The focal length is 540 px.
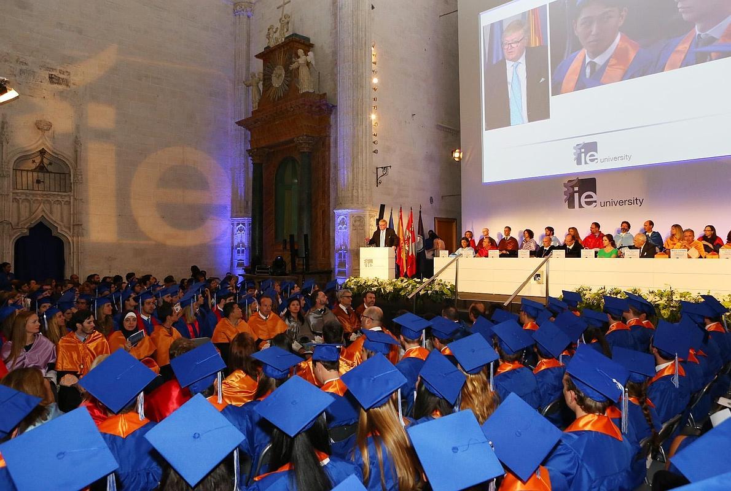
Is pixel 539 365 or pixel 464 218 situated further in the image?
pixel 464 218

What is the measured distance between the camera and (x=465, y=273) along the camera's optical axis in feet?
34.3

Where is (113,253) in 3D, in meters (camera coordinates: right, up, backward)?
(-6.44, -0.21, -13.84)

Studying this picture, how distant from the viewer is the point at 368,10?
1332cm

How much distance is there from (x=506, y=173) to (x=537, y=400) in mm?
8968

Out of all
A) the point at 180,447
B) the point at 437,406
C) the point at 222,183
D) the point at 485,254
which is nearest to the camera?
the point at 180,447

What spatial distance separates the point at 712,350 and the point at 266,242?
483 inches

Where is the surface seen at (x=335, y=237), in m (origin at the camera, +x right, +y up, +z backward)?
(-0.77, 0.19, -13.63)

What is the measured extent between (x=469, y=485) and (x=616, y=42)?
11160mm

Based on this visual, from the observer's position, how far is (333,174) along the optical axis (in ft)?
46.0

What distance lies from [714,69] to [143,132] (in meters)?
13.1

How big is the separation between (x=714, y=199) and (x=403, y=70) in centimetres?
795

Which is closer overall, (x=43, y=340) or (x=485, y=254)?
(x=43, y=340)

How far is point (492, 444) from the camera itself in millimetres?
2377

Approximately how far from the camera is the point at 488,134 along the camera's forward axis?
12.7 m

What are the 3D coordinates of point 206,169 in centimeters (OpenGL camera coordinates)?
(-463, 222, -1569)

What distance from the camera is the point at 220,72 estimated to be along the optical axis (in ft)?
52.6

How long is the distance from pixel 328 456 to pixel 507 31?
12041mm

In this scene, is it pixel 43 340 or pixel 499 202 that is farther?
pixel 499 202

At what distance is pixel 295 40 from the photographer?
14.1m

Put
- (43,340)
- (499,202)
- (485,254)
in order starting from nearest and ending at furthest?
(43,340) < (485,254) < (499,202)

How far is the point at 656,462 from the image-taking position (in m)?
3.76

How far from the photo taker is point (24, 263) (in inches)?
504
